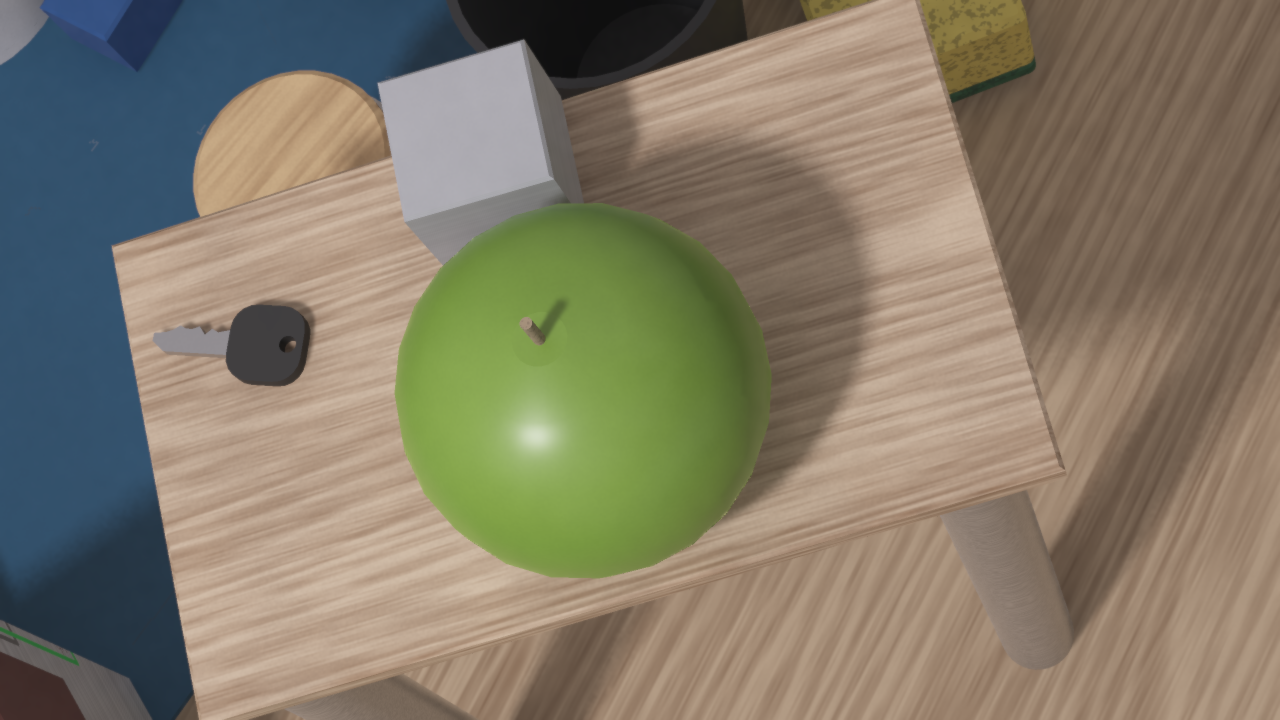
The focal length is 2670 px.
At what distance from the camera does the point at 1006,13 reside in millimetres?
767

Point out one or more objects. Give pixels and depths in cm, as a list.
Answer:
- key [249, 344]: 60.5 cm

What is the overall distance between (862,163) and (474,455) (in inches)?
4.86

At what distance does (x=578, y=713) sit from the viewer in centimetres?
77.9

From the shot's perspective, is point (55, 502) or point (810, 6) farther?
point (55, 502)

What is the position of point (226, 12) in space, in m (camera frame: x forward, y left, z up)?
(0.871, 0.135, 0.113)

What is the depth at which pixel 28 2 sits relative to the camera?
87.2cm

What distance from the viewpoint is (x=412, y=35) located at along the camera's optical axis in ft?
2.800

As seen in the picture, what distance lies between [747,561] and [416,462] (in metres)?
0.078

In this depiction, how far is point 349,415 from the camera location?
0.598 m

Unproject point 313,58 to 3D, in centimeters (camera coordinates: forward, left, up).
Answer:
(85.9, 10.5, 9.7)

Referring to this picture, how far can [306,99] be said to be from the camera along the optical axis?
2.405 feet

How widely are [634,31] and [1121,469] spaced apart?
205 mm

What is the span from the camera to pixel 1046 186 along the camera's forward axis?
2.606 feet

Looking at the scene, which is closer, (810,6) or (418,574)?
(418,574)

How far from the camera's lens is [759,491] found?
0.572 m

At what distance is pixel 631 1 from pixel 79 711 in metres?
0.274

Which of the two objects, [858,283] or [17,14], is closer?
[858,283]
